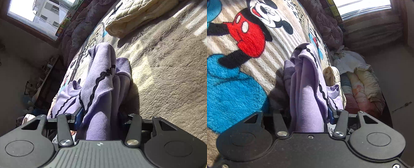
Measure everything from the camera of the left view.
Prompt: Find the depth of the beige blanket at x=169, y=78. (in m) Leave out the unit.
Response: 0.112

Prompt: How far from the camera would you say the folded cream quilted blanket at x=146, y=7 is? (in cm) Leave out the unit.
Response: 18.4

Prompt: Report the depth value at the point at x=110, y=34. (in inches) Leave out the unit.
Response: 11.5

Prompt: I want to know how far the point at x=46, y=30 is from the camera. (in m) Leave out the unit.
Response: 1.566

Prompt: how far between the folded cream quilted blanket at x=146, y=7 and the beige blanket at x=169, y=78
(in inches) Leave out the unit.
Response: 6.7

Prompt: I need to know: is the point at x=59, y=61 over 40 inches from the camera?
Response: yes

